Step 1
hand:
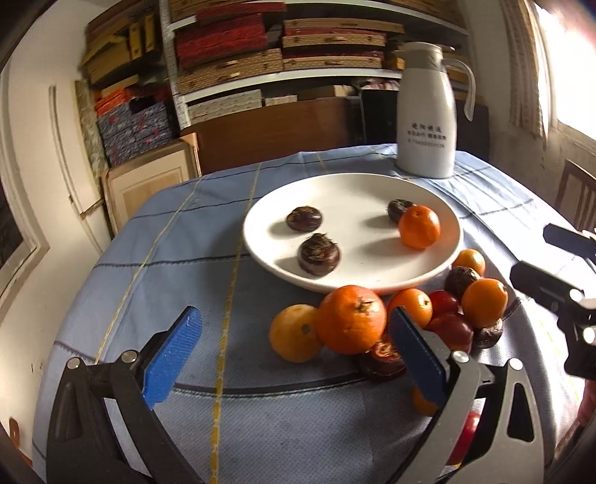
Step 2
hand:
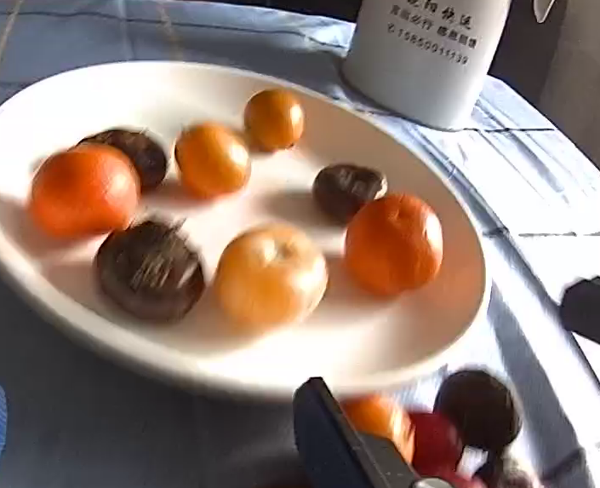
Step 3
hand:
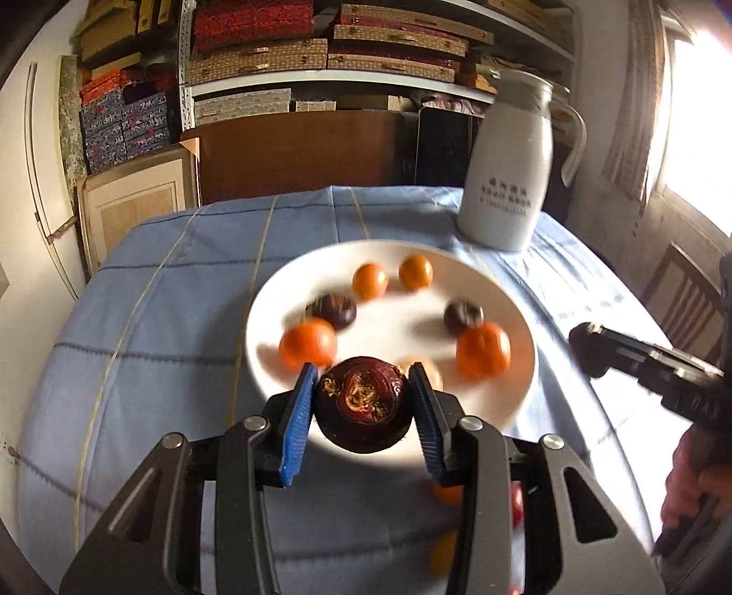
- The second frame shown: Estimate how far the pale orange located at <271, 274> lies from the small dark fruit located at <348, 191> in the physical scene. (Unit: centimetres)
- Somewhere around 10.3 centimetres.
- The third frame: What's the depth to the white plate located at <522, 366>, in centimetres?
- It's roughly 20.8 centimetres from the lens.
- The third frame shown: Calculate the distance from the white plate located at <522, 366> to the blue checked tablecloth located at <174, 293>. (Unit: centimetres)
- My estimate is 38.3 centimetres.
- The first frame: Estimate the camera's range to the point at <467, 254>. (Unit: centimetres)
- Looks like 17.6 centimetres.
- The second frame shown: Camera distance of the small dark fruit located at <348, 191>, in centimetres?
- Approximately 27.6 centimetres.
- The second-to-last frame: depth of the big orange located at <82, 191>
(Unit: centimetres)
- Approximately 18.2 centimetres.
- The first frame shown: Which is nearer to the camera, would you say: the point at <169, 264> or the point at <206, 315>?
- The closer one is the point at <206, 315>.
